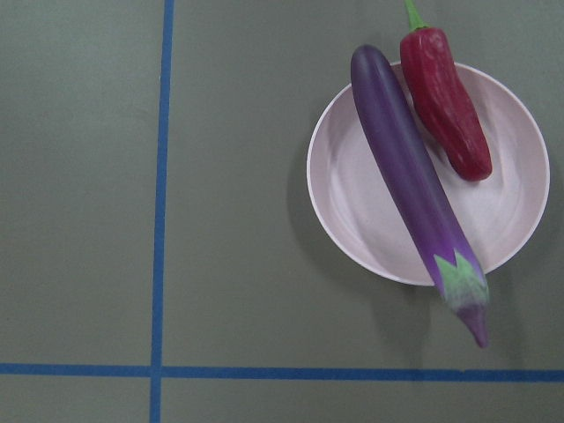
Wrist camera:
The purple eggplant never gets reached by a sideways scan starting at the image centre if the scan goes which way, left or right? Left.
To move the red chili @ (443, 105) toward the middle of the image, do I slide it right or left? Left.
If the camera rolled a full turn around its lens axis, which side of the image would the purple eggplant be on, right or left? Right.
